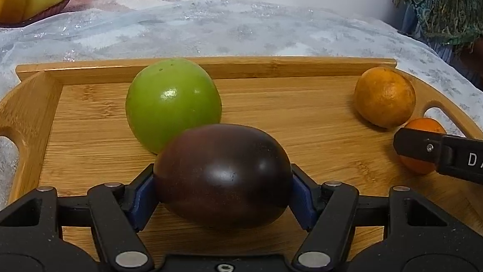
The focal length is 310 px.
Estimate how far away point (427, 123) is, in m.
0.196
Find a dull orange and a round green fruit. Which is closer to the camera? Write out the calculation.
Dull orange: pixel (385, 96), depth: about 21.7 cm
Round green fruit: pixel (173, 104), depth: about 17.0 cm
Depths: 17.0 < 21.7
Closer: round green fruit
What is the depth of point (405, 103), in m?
0.213
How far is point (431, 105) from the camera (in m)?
0.249
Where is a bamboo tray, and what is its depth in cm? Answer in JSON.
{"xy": [30, 98], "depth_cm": 19.7}
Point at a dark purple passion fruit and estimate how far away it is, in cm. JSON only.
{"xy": [222, 175], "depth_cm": 11.0}
